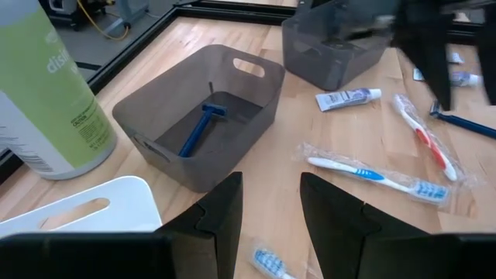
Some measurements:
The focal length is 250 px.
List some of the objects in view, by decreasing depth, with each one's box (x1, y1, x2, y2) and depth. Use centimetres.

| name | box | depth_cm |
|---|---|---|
| toothpaste tube | [315, 88, 381, 112] | 40.5 |
| gray plastic bin | [112, 45, 285, 192] | 35.0 |
| blue toothbrush | [308, 157, 449, 204] | 28.9 |
| green wipes canister | [0, 0, 116, 180] | 25.9 |
| toothpaste tube | [251, 247, 295, 279] | 23.7 |
| white plastic bin | [0, 176, 162, 237] | 23.4 |

